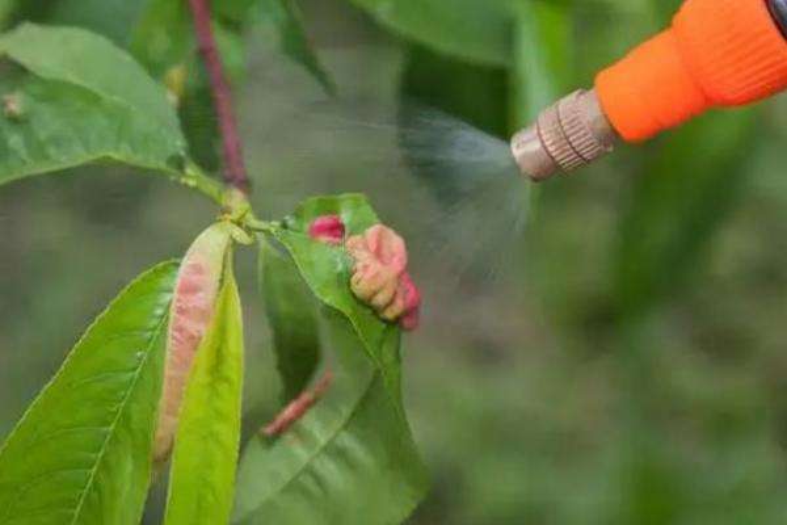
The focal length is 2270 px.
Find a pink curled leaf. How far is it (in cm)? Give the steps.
Location: (188, 326)
Opposite edges: (156, 460), (217, 223)
Span in pixels = sqrt((217 - 156)^2 + (460 - 223)^2) = 245 px
Physical span ≈ 5.6 cm
Depth = focal length * physical span / span in pixels = 2270 * 5.6 / 245 = 51.9 cm
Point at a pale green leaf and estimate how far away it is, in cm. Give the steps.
Location: (289, 320)
Opposite edges: (268, 243), (302, 390)
Span in pixels = sqrt((302 - 268)^2 + (390 - 243)^2) = 151 px
Physical span ≈ 4.0 cm
Depth = focal length * physical span / span in pixels = 2270 * 4.0 / 151 = 60.1 cm
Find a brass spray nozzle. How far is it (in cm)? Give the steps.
Location: (564, 137)
Opposite edges: (518, 164), (604, 114)
Span in pixels = sqrt((604 - 518)^2 + (164 - 114)^2) = 99 px
Physical span ≈ 2.4 cm
Depth = focal length * physical span / span in pixels = 2270 * 2.4 / 99 = 55.0 cm
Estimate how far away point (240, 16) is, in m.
0.653
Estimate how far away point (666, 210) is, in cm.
74.4
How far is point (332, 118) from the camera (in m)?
0.657
